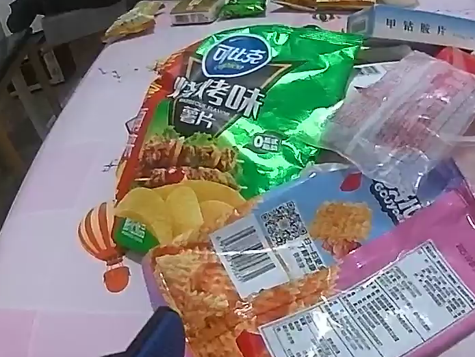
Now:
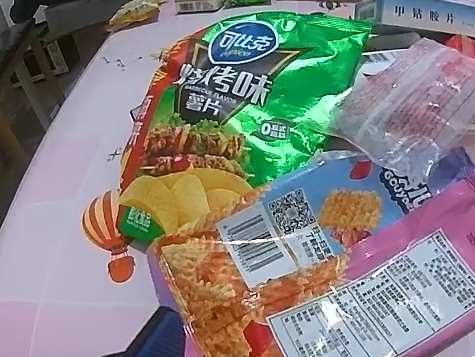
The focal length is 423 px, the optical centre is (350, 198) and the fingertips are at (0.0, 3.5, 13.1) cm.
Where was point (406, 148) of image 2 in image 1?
[396, 160]
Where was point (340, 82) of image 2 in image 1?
[332, 95]
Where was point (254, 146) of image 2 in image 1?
[247, 158]
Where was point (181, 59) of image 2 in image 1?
[175, 72]
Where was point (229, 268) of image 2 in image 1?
[222, 279]
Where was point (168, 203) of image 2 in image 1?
[162, 214]
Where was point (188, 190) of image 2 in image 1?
[182, 202]
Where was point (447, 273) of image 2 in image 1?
[437, 283]
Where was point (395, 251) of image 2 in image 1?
[385, 261]
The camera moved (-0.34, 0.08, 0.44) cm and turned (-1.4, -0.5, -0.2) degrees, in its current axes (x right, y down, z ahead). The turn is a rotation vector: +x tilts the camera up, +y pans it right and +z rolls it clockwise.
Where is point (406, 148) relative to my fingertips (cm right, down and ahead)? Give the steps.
Match in image 1: (396, 160)
Lens distortion: small
Corrected for the turn = (396, 160) rotated by (1.4, 0.5, 0.2) degrees = (400, 150)
Shift in x = 400 - 406 = -6 px, too small to triangulate
Depth by eye ~ 25.8 cm
Right of the camera = (x - centre x) * depth / focal length = (406 - 350) * 25.8 / 423 = 3.4 cm
Down from the camera = (y - centre y) * depth / focal length = (148 - 198) * 25.8 / 423 = -3.0 cm
From the fingertips = (right, down, depth) - fingertips = (3.4, -3.0, 25.8) - (0.0, 3.5, 13.1) = (3.4, -6.5, 12.7) cm
Between the fingers? no
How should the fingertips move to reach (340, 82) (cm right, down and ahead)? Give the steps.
Match in image 1: (332, 95)
Lens distortion: small
Corrected for the turn = (332, 95) rotated by (1.4, 0.5, 0.2) degrees = (336, 84)
Shift in x = 336 - 340 = -4 px, too small to triangulate
Depth by eye ~ 29.9 cm
Right of the camera ~ -0.7 cm
Down from the camera ~ -8.4 cm
From the fingertips = (right, down, depth) - fingertips = (-0.7, -8.4, 29.9) - (0.0, 3.5, 13.1) = (-0.7, -11.9, 16.8) cm
Between the fingers? no
